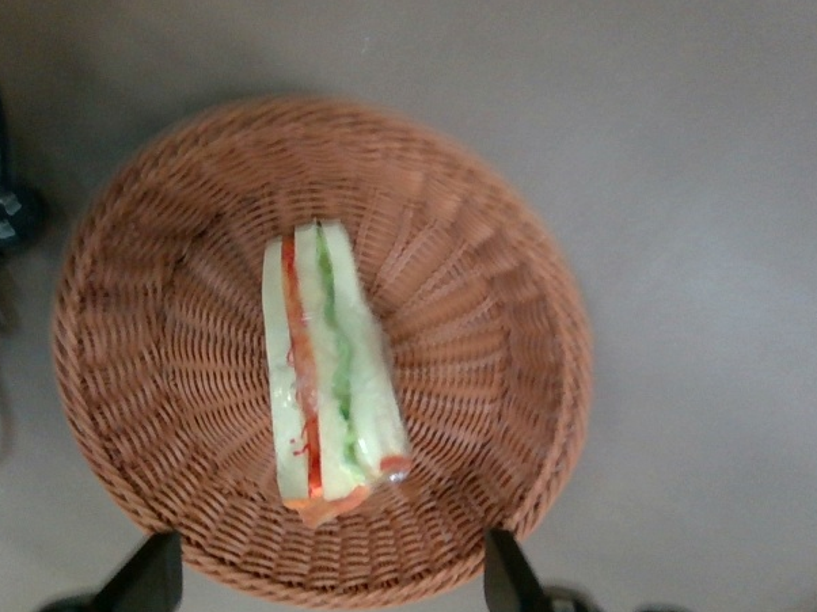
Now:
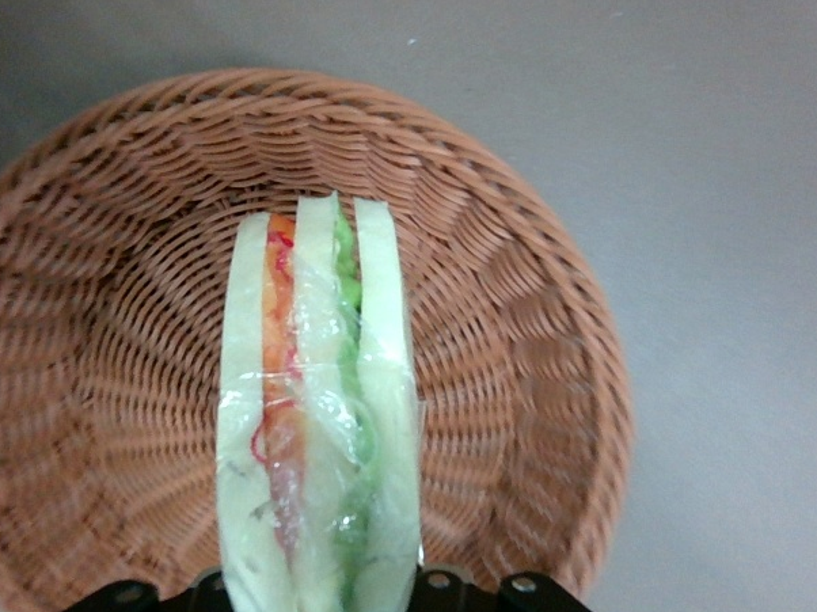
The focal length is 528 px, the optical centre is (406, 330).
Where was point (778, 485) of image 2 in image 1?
[736, 363]
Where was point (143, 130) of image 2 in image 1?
[174, 172]
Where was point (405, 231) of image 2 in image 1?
[385, 207]
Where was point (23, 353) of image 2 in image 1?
[121, 350]
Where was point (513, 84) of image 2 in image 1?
[452, 70]
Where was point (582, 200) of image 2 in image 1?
[526, 154]
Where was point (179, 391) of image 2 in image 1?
[238, 361]
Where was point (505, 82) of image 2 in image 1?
[445, 69]
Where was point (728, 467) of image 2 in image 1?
[690, 355]
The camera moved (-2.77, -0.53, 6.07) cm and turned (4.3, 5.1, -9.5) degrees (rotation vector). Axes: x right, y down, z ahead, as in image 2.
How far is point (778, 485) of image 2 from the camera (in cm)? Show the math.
Same point in image 1: (736, 363)
Lens distortion: small
Without the rotation = (736, 363) rotated by (-4.3, -5.1, 9.5) degrees = (665, 449)
Disparity in x = 665 - 778 = -113 px
Pixels from centre = 665 - 406 = 259 px
Depth = (focal length * move right - pixels from centre * move ahead) / disparity = (528 * (-2.77) - 259 * 6.07) / (-113) = (-1462.56 - 1572.13) / (-113) = -3034.69 / (-113) = 26.9 cm
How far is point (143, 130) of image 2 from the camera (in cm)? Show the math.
Same point in image 1: (174, 172)
Lens distortion: small
Without the rotation = (174, 172) rotated by (-4.3, -5.1, 9.5) degrees = (149, 168)
Disparity in y = 168 - 130 = 38 px
Pixels from centre = 168 - 330 = -162 px
Depth = (focal length * move down - pixels from centre * move ahead) / disparity = (528 * (-0.53) - (-162) * 6.07) / 38 = (-279.84 - (-983.34)) / 38 = 703.5 / 38 = 18.5 cm
